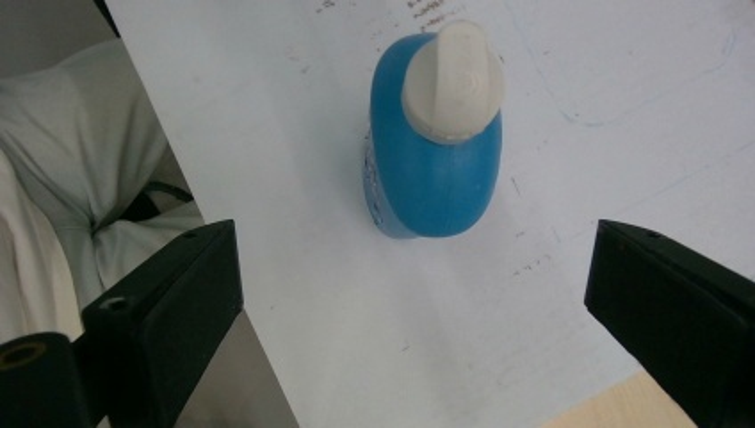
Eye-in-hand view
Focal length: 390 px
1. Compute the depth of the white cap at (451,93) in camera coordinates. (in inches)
4.6 inches
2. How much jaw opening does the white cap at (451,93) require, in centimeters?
3.2 centimeters
